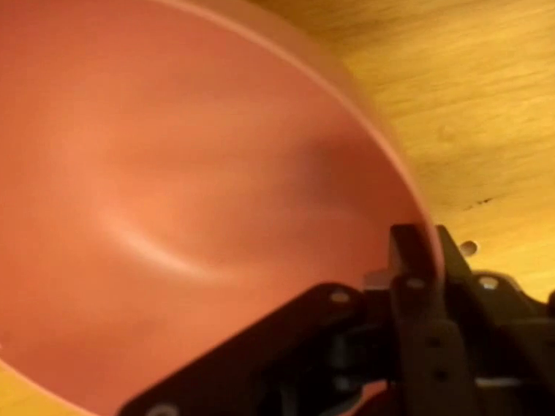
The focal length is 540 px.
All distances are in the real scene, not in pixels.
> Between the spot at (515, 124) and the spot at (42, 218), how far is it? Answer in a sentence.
The spot at (42, 218) and the spot at (515, 124) are 183 millimetres apart.
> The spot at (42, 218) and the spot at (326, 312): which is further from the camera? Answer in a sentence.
As for the spot at (42, 218) and the spot at (326, 312), the farther away is the spot at (42, 218).
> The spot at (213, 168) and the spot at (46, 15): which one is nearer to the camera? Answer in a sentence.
Checking the spot at (213, 168) against the spot at (46, 15), the one with less depth is the spot at (46, 15).
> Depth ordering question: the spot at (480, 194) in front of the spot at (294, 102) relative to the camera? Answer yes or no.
no
